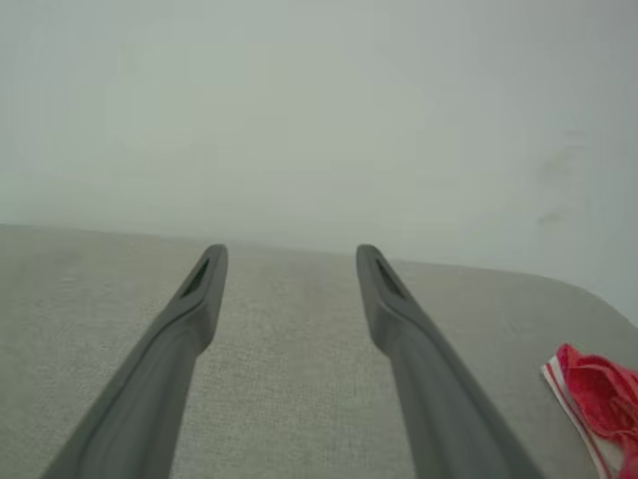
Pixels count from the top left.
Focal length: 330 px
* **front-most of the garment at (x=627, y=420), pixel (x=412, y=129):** garment at (x=627, y=420)
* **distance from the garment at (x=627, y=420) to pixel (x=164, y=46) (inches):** 27.9
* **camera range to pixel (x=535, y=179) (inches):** 22.1
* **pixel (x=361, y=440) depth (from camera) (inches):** 8.8
